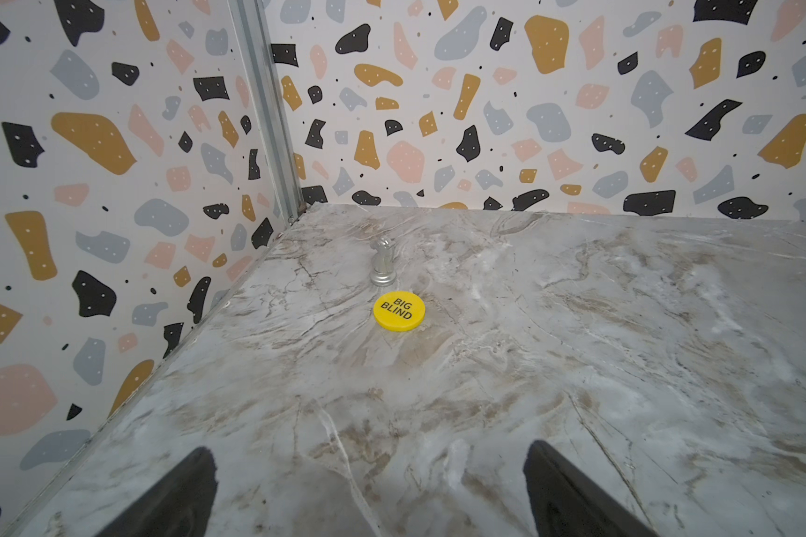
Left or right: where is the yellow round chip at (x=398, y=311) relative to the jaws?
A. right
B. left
A.
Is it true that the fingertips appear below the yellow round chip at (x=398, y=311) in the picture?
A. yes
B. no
A.
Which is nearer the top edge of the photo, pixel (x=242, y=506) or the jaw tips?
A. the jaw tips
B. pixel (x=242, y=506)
A.
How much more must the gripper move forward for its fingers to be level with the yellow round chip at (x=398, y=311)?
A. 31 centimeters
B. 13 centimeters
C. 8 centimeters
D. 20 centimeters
D.
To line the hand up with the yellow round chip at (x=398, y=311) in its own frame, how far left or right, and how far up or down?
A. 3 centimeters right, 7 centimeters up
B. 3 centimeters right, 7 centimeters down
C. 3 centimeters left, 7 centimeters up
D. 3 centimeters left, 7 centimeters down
B.
